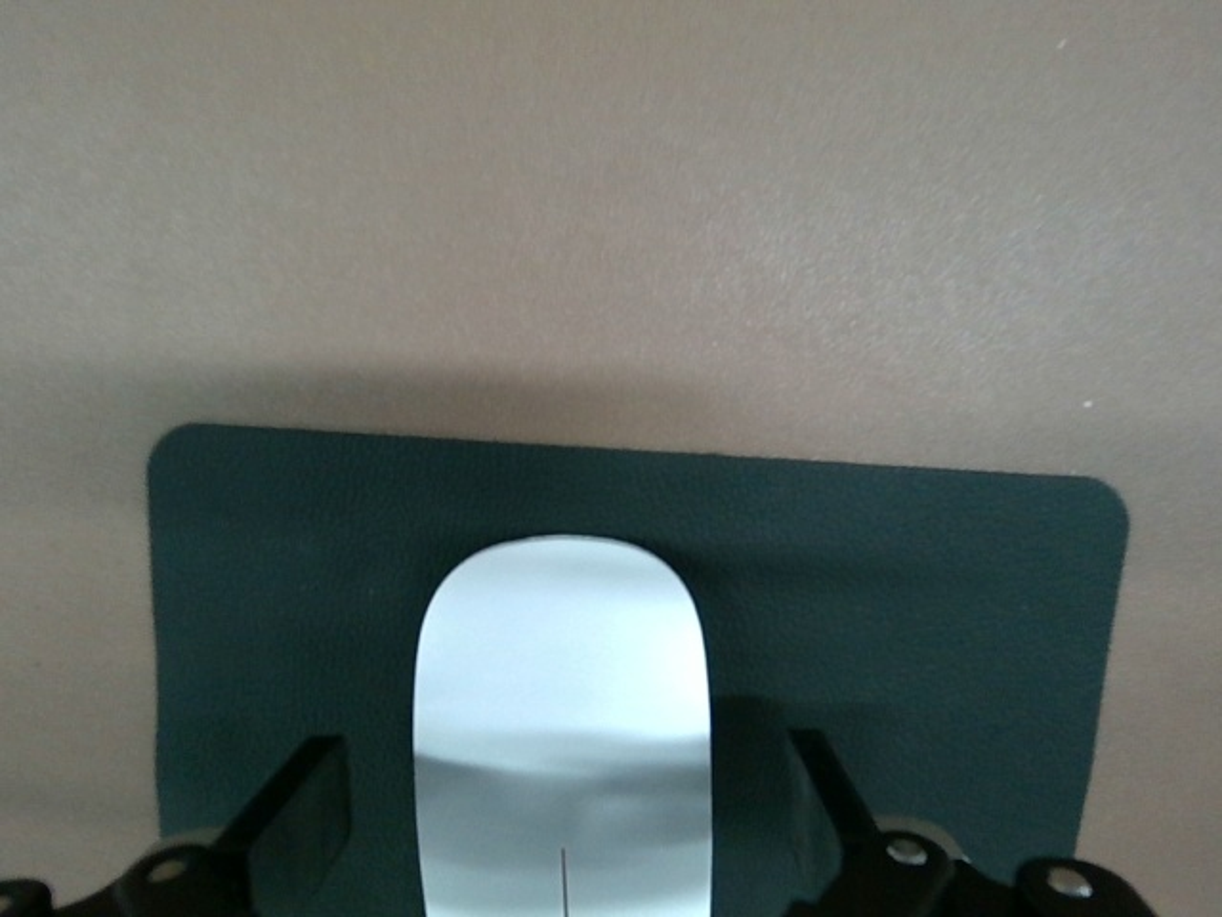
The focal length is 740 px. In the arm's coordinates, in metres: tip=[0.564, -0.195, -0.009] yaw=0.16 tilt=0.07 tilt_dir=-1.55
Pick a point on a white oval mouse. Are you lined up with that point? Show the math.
White oval mouse: pixel (562, 705)
Going straight down, the gripper lands at: (570, 746)
Gap right in the image ~ 0.001 m
Gap up in the image ~ 0.016 m
Image right, in the arm's axes = (cos(yaw), sin(yaw)) = (cos(0.16), sin(0.16)) = (0.987, 0.159)
Image up, in the arm's axes = (-sin(yaw), cos(yaw)) = (-0.159, 0.987)
Move = gap right * image right + gap up * image up = 0.001 * (0.987, 0.159) + 0.016 * (-0.159, 0.987) = (-0.002, 0.016) m
New position = tip + move = (0.564, -0.195) + (-0.002, 0.016) = (0.562, -0.179) m
Distance to move = sqrt((-0.002)**2 + 0.016**2) = 0.016 m
Lined up (within 0.02 m)? 0.016 < 0.02, so yes
